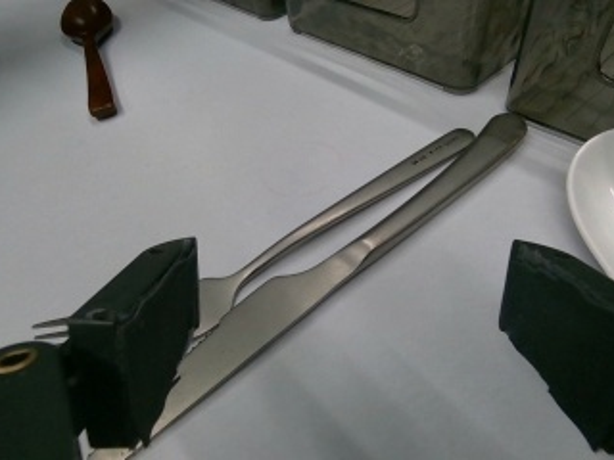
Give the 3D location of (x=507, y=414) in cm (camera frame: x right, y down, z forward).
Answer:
(5.7, 5.2, 11.7)

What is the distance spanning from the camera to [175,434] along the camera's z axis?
0.414ft

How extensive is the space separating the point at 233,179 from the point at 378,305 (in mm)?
96

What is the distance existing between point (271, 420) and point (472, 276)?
0.274 feet

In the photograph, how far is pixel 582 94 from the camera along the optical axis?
6.77 inches

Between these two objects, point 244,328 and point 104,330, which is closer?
point 104,330

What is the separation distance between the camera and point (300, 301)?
0.148m

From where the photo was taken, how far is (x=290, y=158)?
0.673 ft

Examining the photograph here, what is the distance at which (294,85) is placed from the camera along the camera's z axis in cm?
24.9

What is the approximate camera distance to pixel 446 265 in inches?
5.99

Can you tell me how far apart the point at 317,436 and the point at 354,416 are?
0.039 ft

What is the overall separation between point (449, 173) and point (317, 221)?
6.0 centimetres

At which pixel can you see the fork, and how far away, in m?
(334,217), 0.173 m

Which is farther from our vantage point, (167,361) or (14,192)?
(14,192)

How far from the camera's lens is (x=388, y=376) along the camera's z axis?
129 mm

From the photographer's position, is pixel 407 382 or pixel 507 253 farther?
pixel 507 253

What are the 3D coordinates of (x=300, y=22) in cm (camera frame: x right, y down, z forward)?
(-0.5, -14.2, 28.5)

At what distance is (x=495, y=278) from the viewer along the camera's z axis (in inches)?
5.74
